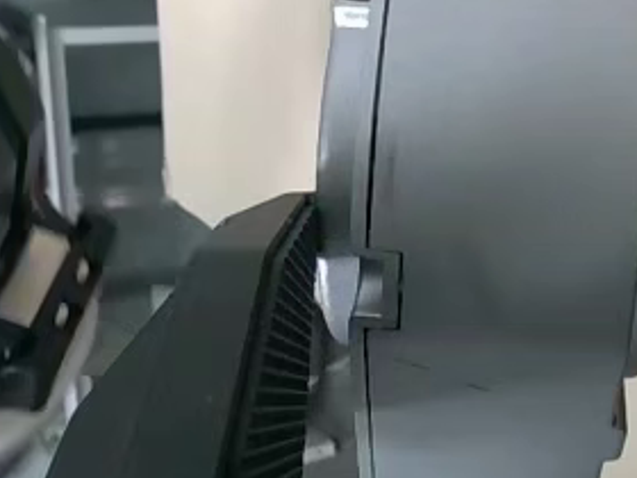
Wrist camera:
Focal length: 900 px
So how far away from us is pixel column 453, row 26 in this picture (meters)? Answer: 0.086 m
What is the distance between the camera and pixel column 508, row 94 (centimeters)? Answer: 8.4 cm
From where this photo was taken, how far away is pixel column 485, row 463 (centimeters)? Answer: 10.3 cm
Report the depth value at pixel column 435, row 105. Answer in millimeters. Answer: 85 mm
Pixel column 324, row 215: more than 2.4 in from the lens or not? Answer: Yes
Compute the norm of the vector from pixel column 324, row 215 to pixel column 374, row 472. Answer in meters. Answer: 0.034 m
